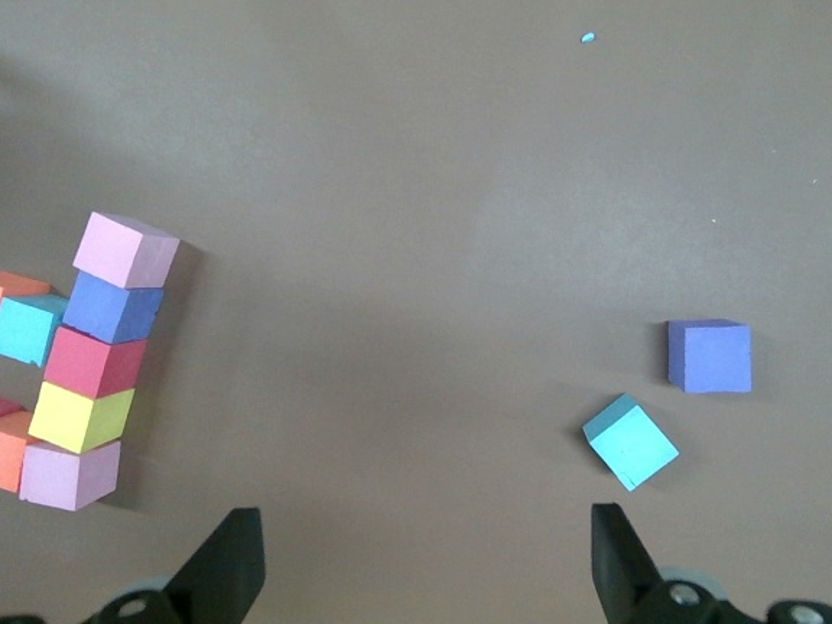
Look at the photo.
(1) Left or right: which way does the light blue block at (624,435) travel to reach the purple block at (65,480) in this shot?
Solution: left
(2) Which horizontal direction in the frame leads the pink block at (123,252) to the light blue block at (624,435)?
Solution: right
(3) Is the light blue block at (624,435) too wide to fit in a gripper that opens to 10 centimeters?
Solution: no
